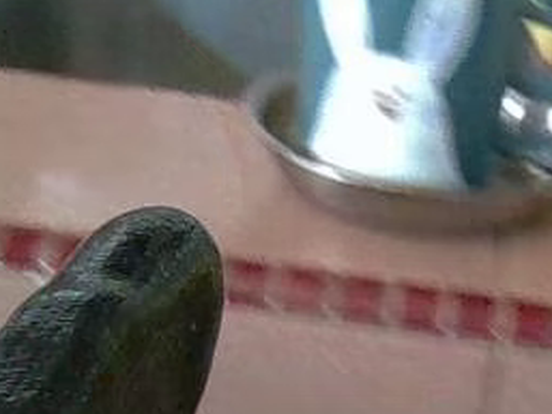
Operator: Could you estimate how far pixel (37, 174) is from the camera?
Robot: about 35.7 cm
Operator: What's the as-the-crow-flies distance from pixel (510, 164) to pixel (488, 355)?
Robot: about 7.5 cm
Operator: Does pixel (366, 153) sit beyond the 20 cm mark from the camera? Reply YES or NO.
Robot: YES
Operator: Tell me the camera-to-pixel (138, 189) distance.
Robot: about 34.7 cm
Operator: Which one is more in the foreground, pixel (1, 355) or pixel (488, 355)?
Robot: pixel (1, 355)
